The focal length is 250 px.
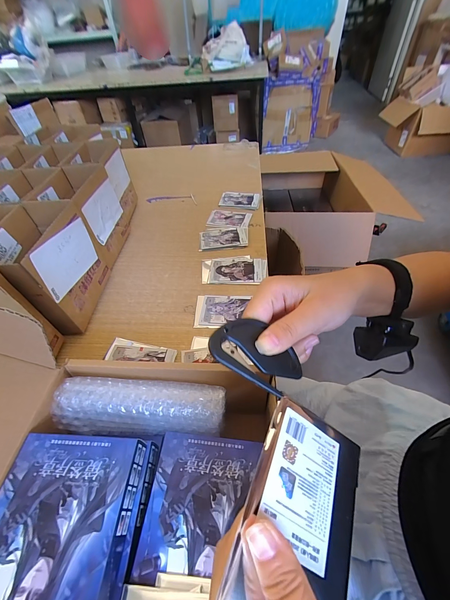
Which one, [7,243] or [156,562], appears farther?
[7,243]

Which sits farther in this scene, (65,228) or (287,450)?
(65,228)

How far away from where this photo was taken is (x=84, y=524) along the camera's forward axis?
0.185 meters

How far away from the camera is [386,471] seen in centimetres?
34.9

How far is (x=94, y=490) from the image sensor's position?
0.198m

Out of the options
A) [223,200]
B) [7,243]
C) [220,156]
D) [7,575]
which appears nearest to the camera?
[7,575]

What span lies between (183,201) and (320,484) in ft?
2.289

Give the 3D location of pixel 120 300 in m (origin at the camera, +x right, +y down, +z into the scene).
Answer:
(-0.192, 0.001, 0.463)

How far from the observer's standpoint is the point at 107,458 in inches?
8.34

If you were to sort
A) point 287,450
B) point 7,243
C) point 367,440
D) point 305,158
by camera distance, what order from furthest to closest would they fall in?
point 305,158, point 367,440, point 7,243, point 287,450

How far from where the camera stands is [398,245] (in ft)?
5.564

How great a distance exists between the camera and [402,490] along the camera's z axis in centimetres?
31.2

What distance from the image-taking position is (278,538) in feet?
0.379

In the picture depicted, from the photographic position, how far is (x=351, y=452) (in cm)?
16.9

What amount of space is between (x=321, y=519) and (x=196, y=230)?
55.6cm

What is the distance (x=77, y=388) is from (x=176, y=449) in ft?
0.377

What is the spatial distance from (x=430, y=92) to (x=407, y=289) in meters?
2.677

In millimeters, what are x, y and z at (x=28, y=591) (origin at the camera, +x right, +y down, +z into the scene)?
(-127, 189, 163)

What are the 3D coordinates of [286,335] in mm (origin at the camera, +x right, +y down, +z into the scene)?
(42, 24, 172)

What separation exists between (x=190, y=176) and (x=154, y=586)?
94.2 cm

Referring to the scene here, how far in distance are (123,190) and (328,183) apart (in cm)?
113.5

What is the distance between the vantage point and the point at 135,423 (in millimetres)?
247

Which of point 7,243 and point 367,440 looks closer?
point 7,243
